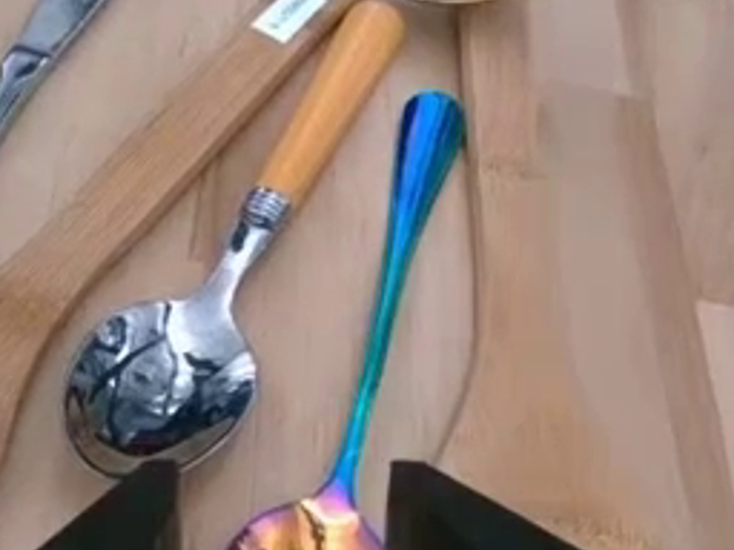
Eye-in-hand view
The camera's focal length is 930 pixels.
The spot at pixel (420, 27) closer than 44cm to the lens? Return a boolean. True
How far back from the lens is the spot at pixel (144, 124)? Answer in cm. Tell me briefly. 26.2cm from the camera.
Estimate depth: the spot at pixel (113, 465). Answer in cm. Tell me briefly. Approximately 18.5cm.
